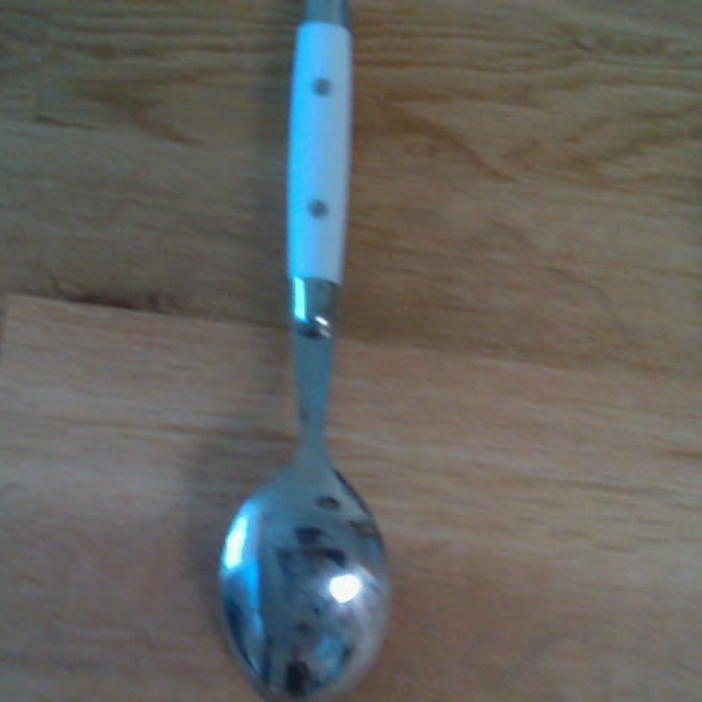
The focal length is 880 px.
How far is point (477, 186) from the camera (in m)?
0.260
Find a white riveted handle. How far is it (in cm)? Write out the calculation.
Location: (319, 117)
Edges: (290, 151), (348, 153)
Span in pixels = √((348 - 290)² + (153 - 151)²) = 58 px
Actual span ≈ 1.6 cm
Depth = focal length × actual span / span in pixels = 880 × 1.6 / 58 = 24.3 cm
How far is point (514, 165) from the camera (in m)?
0.260
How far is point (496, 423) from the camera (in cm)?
24.6
